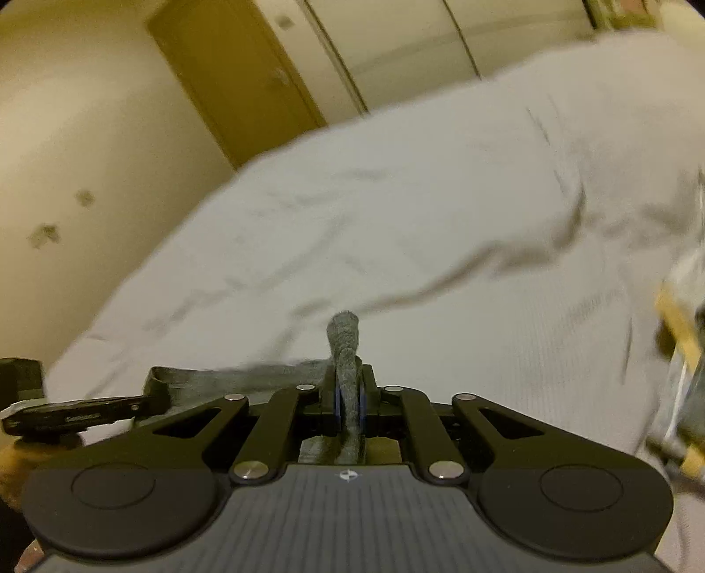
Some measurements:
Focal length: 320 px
[INFO] foreground pick, pixel (327,205) vs the door at pixel (233,74): pixel (327,205)
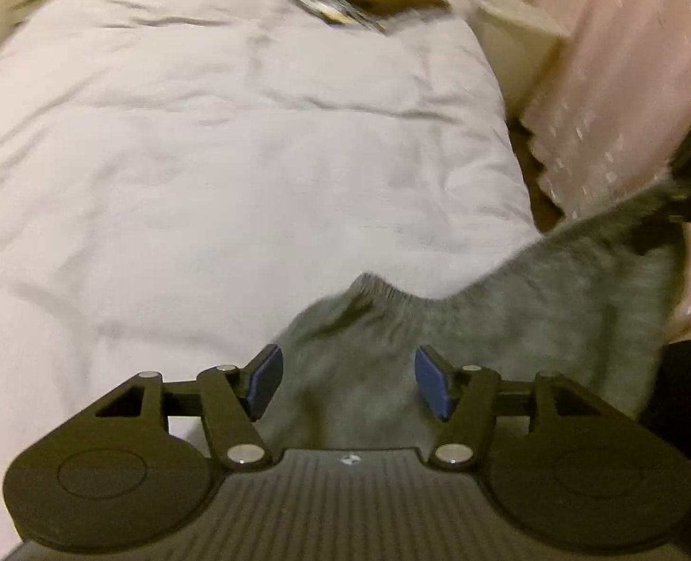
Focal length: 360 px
[INFO] foreground pick, the pink curtain at pixel (595,82) vs pixel (305,164): pixel (305,164)
